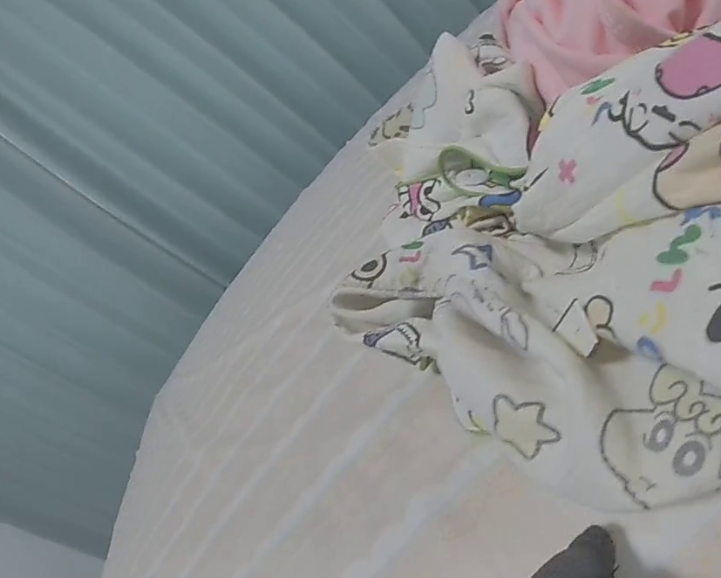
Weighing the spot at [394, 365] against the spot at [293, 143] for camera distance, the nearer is the spot at [394, 365].
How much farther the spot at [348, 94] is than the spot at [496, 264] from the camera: 128.2 centimetres.
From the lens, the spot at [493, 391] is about 13.2 centimetres away.
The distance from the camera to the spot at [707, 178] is 8.2 centimetres.
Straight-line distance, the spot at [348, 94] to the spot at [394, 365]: 134.5 centimetres.
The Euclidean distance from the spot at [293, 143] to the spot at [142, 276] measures 65.9 centimetres.
